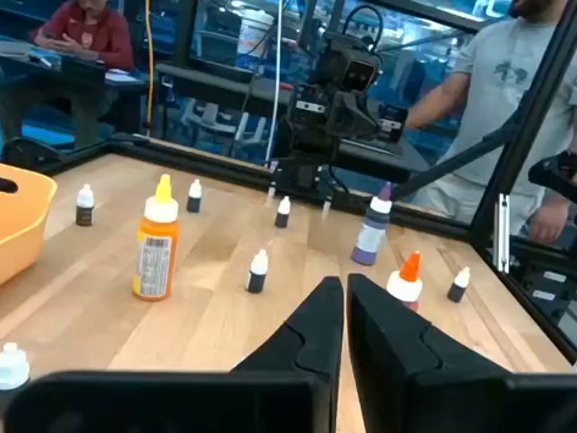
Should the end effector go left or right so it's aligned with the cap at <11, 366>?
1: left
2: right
1

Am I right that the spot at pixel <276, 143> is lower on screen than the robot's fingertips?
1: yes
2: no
2

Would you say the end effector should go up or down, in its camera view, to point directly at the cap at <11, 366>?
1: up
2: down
2

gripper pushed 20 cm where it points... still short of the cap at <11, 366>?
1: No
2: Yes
1

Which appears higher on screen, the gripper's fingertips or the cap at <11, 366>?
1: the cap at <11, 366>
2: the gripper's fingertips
2

